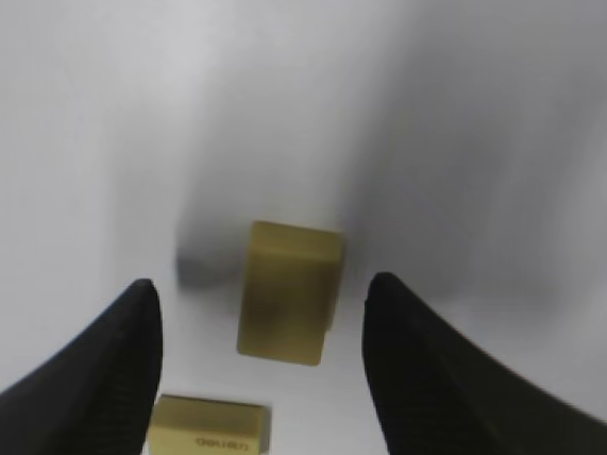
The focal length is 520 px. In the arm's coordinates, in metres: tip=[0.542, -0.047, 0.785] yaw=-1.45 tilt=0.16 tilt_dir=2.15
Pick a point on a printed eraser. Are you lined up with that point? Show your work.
Printed eraser: at (211, 439)
Where the gripper would land: (265, 313)
Gap right in the image: about -0.015 m
Gap up in the image: about -0.047 m
Image right, in the arm's axes = (cos(yaw), sin(yaw)) = (cos(-1.45), sin(-1.45)) = (0.121, -0.993)
Image up, in the arm's axes = (-sin(yaw), cos(yaw)) = (0.993, 0.121)
Move = gap right * image right + gap up * image up = -0.015 * (0.121, -0.993) + (-0.047) * (0.993, 0.121) = (-0.048, 0.009) m
Goal = tip + move = (0.542, -0.047) + (-0.048, 0.009) = (0.494, -0.038) m
Distance to move = sqrt((-0.048)^2 + 0.009^2) = 0.049 m
Lined up (within 0.02 m)? 0.049 >= 0.02, so no
